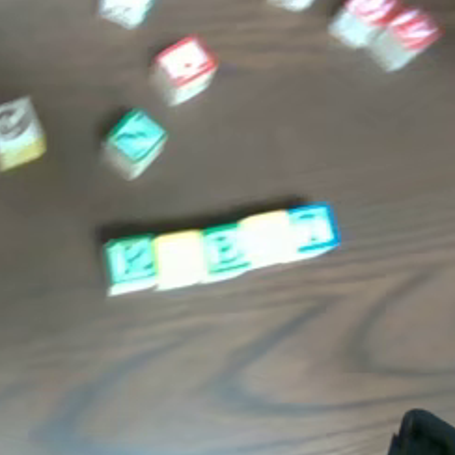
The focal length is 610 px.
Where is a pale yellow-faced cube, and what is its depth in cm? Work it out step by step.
Pixel: (178, 247)
Endpoints: (177, 234), (182, 286)
Span in the image = √((182 − 177)² + (286 − 234)²) = 52 px
Physical span ≈ 3.3 cm
Distance from the camera = focal length × physical span / span in the image = 610 × 3.3 / 52 = 38.7 cm
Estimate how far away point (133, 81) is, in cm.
44.9
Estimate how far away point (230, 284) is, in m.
0.418
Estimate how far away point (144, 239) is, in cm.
38.6
